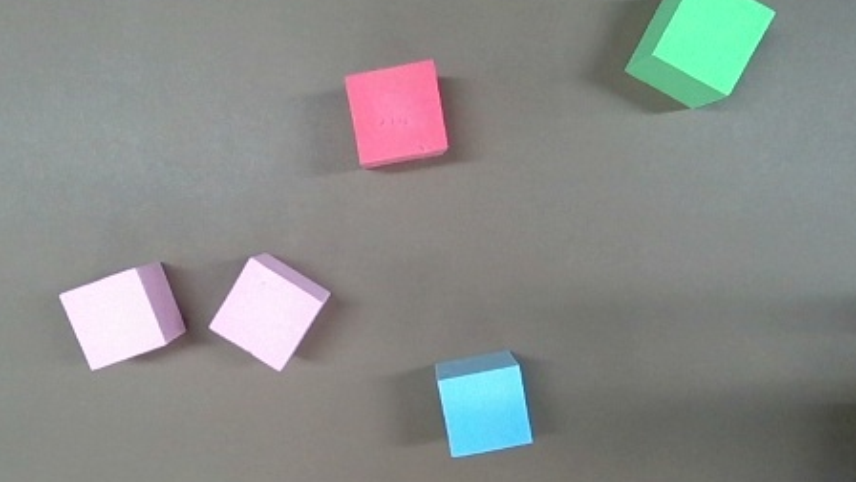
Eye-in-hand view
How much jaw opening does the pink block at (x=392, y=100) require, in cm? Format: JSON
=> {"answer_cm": 6.0}
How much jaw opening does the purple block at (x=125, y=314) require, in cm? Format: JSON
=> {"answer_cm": 7.5}
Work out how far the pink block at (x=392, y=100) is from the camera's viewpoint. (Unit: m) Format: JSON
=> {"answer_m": 0.503}
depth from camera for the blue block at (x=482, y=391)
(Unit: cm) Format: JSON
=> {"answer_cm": 53.6}
